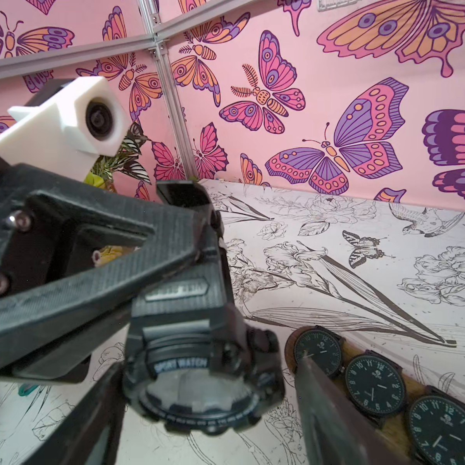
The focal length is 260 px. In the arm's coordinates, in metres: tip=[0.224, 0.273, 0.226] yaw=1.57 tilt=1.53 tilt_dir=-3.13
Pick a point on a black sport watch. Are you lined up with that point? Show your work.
Black sport watch: pixel (204, 375)
Spot straight below the gripper: (213, 377)
Error right in the image ~ 0.002 m
Error up in the image ~ -0.013 m
Image right, in the arm's axes = (cos(yaw), sin(yaw)) = (cos(1.57), sin(1.57)) = (0.001, 1.000)
Image up, in the arm's axes = (-sin(yaw), cos(yaw)) = (-1.000, 0.001)
Move = error right * image right + error up * image up = 0.002 * (0.001, 1.000) + (-0.013) * (-1.000, 0.001) = (0.013, 0.002) m
New position = tip + move = (0.224, 0.273) + (0.013, 0.002) = (0.237, 0.275) m
Distance to move = sqrt(0.013**2 + 0.002**2) = 0.013 m
Lined up (within 0.02 m)? 0.013 < 0.02, so yes
